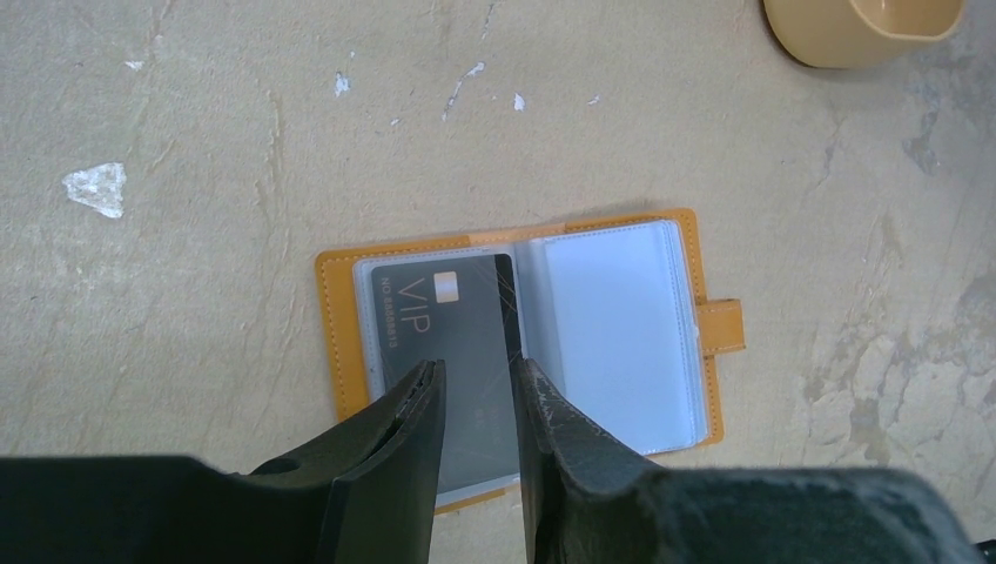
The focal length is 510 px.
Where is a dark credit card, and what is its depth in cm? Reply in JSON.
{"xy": [448, 317], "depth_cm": 18.6}
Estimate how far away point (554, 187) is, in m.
0.215
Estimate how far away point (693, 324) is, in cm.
20.7
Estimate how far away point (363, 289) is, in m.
0.177
